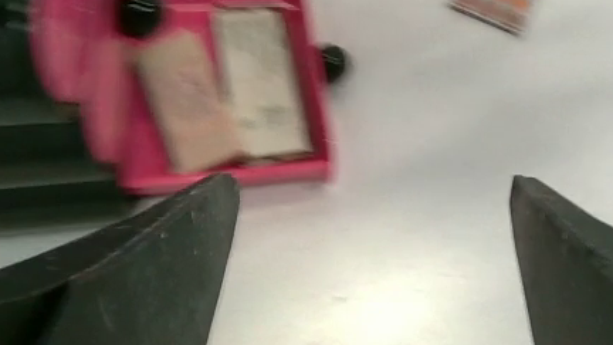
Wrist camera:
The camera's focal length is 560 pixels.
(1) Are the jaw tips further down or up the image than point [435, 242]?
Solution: up
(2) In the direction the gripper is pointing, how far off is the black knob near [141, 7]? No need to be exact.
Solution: 16 centimetres
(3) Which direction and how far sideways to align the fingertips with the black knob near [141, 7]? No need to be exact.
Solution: 13 centimetres left
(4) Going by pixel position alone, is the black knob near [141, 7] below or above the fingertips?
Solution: above
